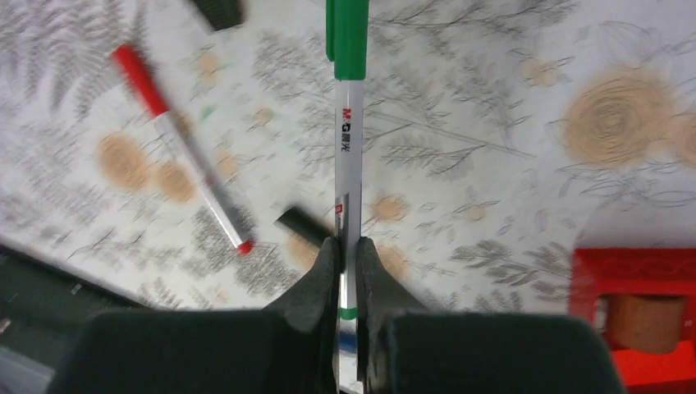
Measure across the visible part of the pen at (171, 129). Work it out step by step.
True span ≈ 14.1 cm
Opposite edges: (119, 48), (249, 251)
Span in pixels = √((249 − 119)² + (251 − 48)²) = 241 px
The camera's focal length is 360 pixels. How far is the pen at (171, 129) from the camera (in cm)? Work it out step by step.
Depth = focal length × true span ÷ span in pixels = 360 × 14.1 ÷ 241 = 21.1 cm
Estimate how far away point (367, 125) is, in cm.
19.3
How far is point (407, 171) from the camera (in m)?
0.20
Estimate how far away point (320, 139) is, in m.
0.20
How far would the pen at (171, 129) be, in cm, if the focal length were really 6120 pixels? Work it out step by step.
Depth = focal length × true span ÷ span in pixels = 6120 × 14.1 ÷ 241 = 358.1 cm
